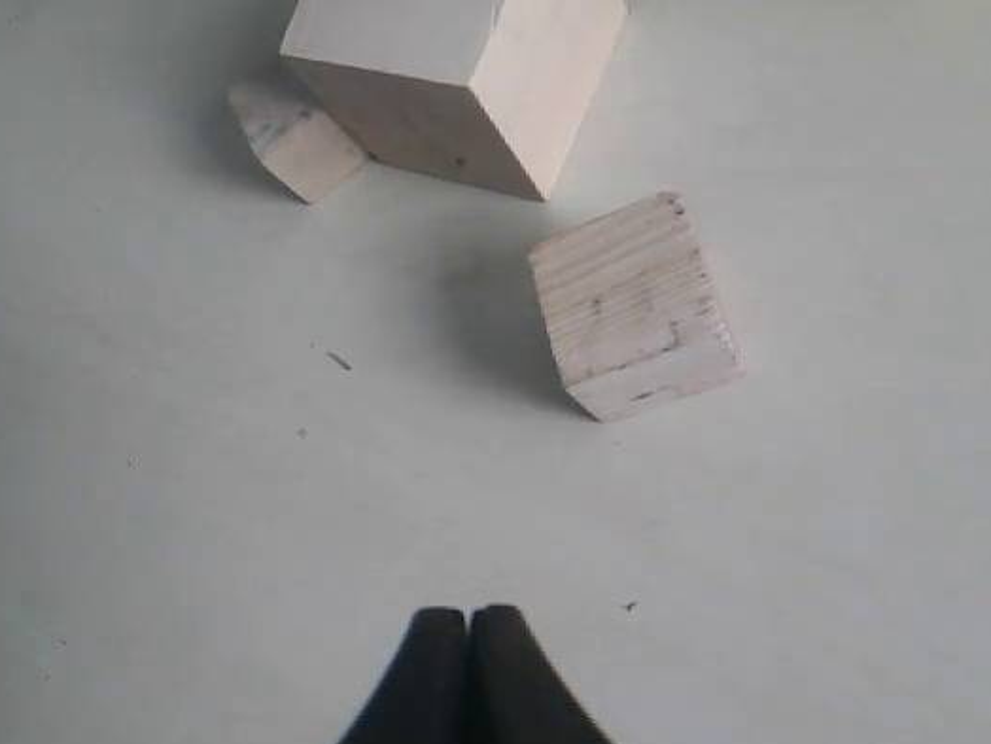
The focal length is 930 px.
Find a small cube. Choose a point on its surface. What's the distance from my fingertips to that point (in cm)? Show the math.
Where the fingertips would meet: pixel (469, 679), depth ≈ 12.0 cm
Small cube: pixel (638, 332), depth ≈ 27.9 cm
Forward = object depth − fingertip depth = 27.9 − 12.0 = 15.9 cm
Right of the fingertips ≈ 5.3 cm
Down from the fingertips ≈ -5.9 cm
Distance = √(forward² + right² + down²) = √(15.9² + 5.3² + (-5.9)²) = 17.8 cm
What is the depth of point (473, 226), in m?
0.372
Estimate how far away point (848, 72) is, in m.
0.327
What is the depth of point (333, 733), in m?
0.341
